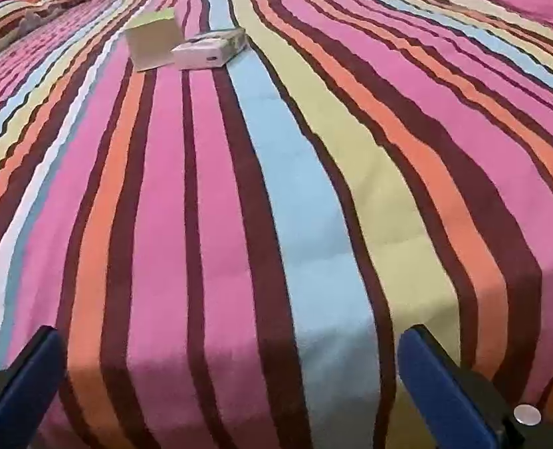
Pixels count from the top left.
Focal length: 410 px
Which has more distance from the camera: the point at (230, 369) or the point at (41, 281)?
The point at (41, 281), by depth.
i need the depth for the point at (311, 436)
It's about 6.4 inches away.
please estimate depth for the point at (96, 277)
About 6.8 inches from the camera.
